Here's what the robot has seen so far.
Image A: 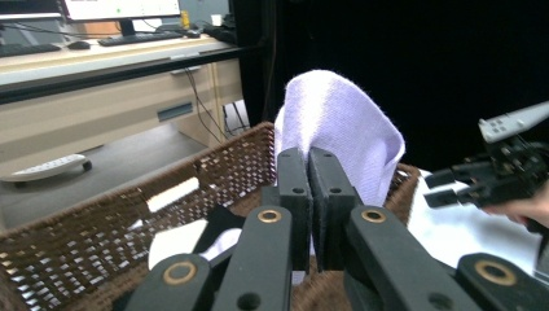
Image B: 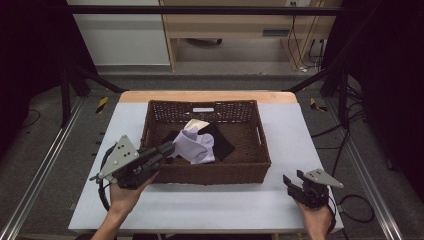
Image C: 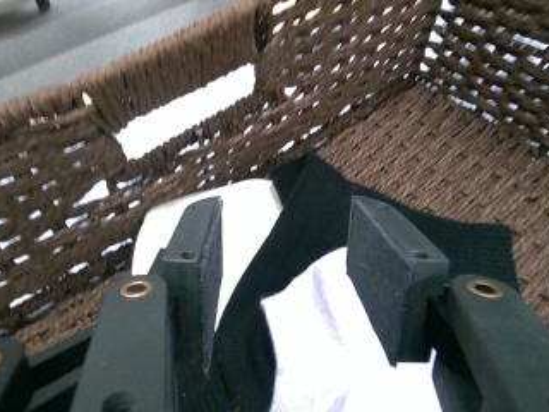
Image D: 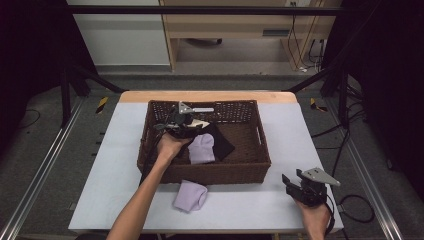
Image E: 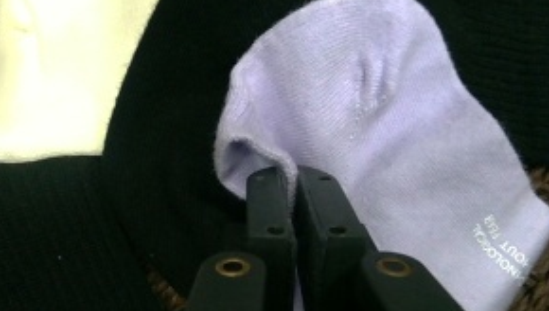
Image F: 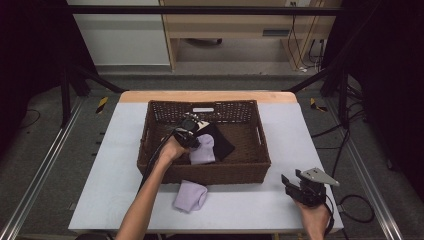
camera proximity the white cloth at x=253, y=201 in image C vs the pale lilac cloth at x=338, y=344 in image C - The pale lilac cloth
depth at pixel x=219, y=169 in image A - 1.4 ft
